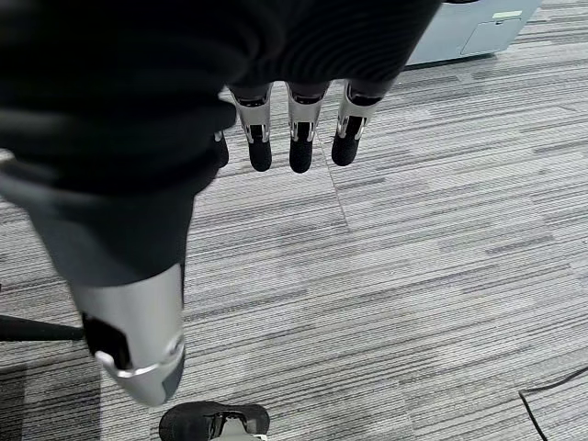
The spot at pixel 505,177 is how far from the camera (metres)? Answer in JSON.

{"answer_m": 0.687}

Report the depth value at the spot at pixel 367,419. Report lengths in metres. Answer in JSON.

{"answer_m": 0.502}

I need to know which of the spot at pixel 213,141 and the spot at pixel 302,391 is farther from the camera. Answer in JSON.

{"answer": "spot at pixel 302,391"}

depth of the spot at pixel 555,292
Report lengths in metres. Answer in JSON.

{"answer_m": 0.586}

checking depth order, the spot at pixel 81,217 or the spot at pixel 380,318 nearer the camera? Answer in JSON.

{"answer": "spot at pixel 81,217"}

Between the spot at pixel 213,141 and the spot at pixel 555,292, how far is it (metres)? Answer in JSON.

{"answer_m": 0.787}

